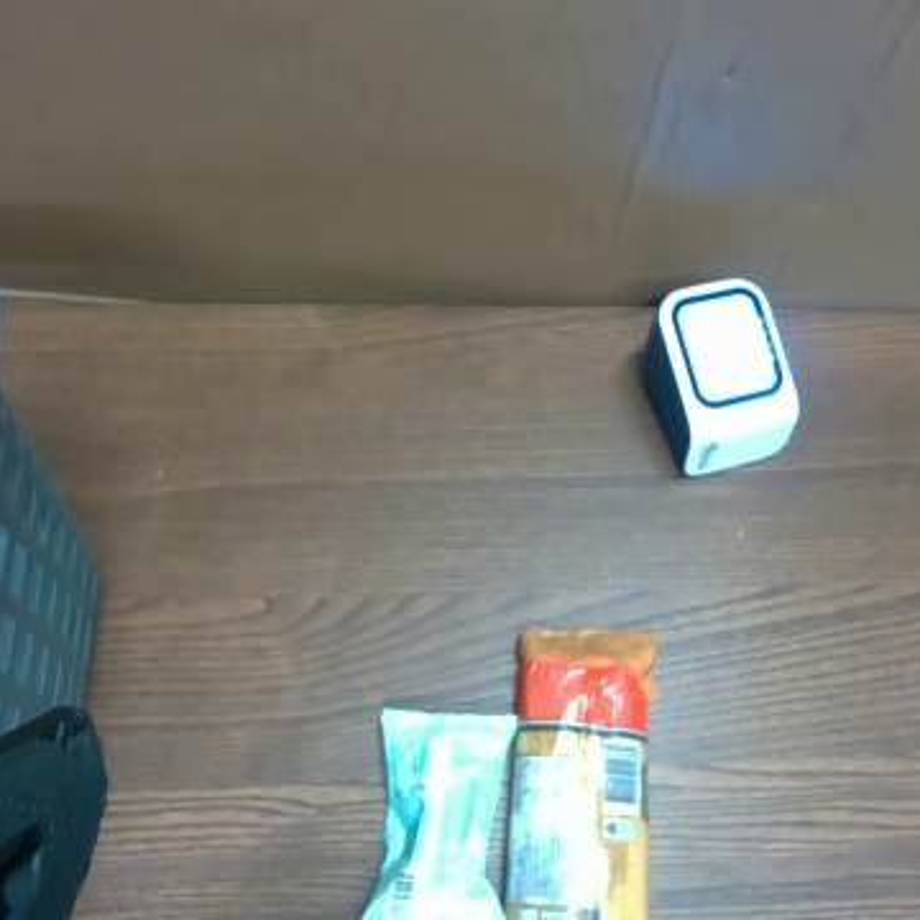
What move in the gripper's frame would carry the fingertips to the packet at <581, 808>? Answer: right 0.029 metres / down 0.337 metres / forward 0.287 metres
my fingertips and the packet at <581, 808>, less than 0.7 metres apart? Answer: yep
